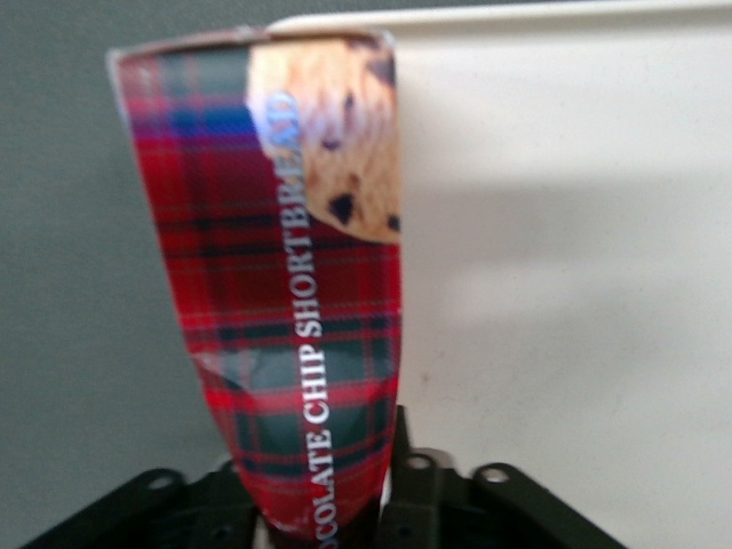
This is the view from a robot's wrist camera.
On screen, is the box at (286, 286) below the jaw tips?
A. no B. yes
A
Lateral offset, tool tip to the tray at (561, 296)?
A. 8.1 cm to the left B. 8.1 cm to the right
B
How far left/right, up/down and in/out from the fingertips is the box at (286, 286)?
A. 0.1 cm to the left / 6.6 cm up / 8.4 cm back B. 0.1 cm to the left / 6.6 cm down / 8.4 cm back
A
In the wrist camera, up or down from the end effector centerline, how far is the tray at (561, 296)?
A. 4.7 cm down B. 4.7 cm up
B
